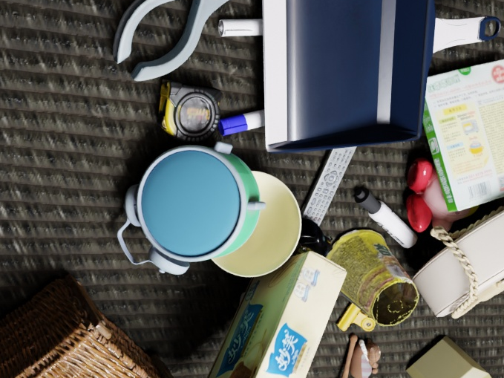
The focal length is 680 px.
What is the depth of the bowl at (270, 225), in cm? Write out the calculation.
Edge pixels: (280, 179), (236, 276)
Physical size ≈ 12.2 cm
Apparent size = √((280 − 236)² + (276 − 179)²) = 107 px
Distance from the camera = focal length × physical size / apparent size = 680 × 12.2 / 107 = 77.5 cm
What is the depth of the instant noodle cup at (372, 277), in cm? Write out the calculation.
Edge pixels: (342, 234), (400, 322)
Physical size ≈ 13.8 cm
Apparent size = √((400 − 342)² + (322 − 234)²) = 105 px
Distance from the camera = focal length × physical size / apparent size = 680 × 13.8 / 105 = 89.4 cm
